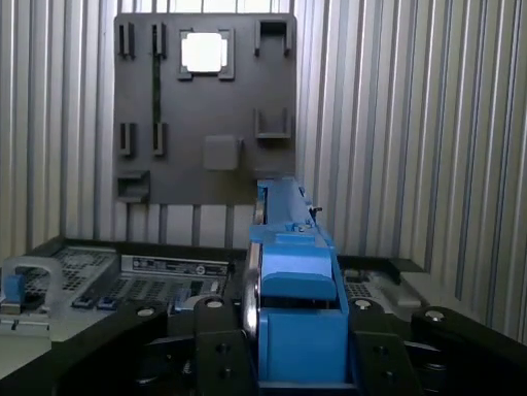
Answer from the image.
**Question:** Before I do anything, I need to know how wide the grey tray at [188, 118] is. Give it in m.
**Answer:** Looks like 0.204 m.

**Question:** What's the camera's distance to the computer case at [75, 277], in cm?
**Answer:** The camera is 38.5 cm from the computer case at [75, 277].

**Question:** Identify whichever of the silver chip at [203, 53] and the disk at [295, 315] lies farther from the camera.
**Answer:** It's the silver chip.

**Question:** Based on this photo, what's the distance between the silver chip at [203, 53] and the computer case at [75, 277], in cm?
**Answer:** Somewhere around 26.1 cm.

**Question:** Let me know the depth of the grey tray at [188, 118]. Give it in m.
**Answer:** Approximately 0.459 m.

